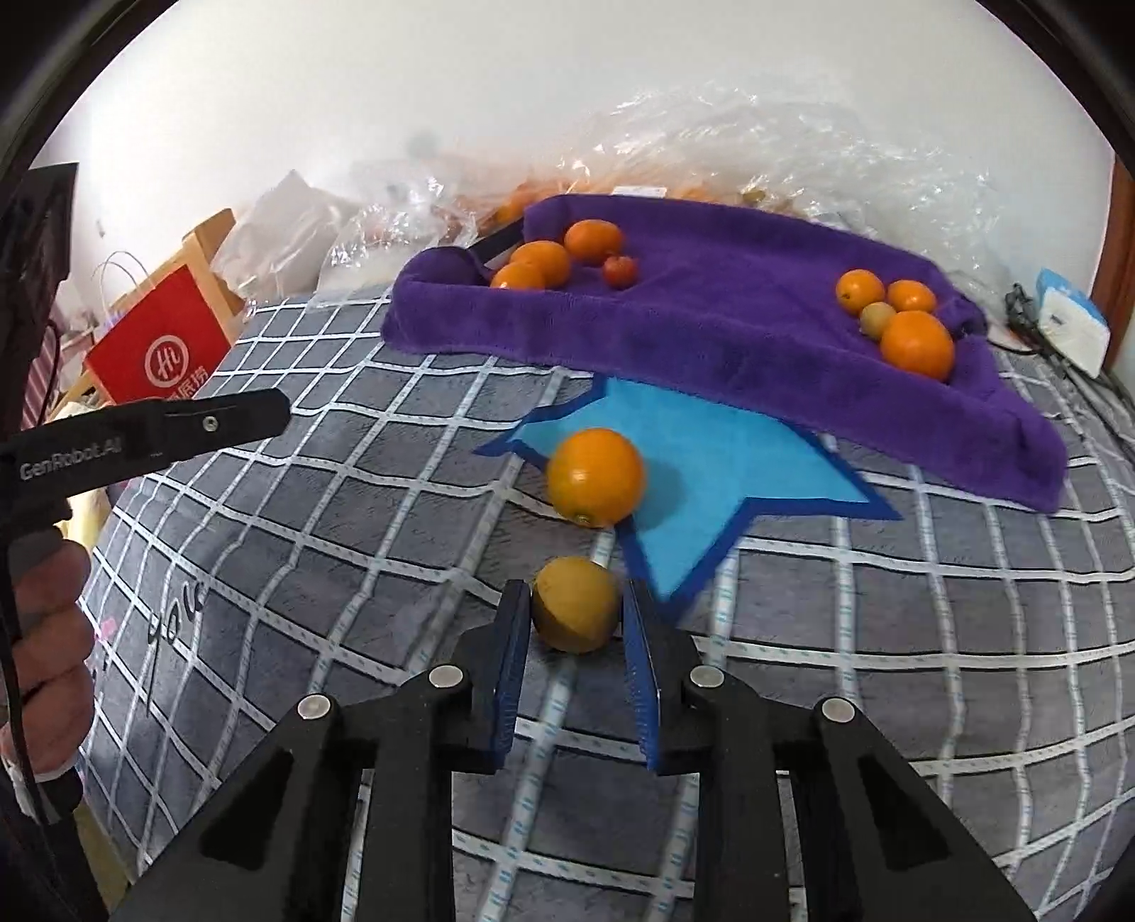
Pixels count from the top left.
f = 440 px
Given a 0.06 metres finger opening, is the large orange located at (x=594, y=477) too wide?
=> nope
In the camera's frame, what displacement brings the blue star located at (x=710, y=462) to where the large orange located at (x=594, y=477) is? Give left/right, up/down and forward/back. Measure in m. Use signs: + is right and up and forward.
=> (-0.047, -0.007, -0.028)
